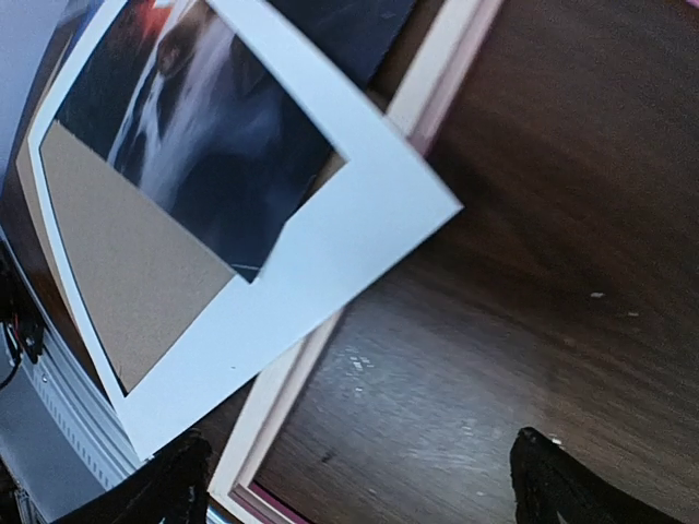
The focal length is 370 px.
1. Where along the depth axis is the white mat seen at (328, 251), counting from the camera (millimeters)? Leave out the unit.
177
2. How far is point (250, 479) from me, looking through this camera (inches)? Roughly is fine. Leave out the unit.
8
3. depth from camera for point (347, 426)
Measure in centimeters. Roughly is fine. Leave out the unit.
18
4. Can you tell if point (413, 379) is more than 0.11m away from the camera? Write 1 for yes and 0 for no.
1
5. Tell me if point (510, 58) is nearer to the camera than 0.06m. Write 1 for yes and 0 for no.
0
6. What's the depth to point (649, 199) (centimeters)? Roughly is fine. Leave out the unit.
13
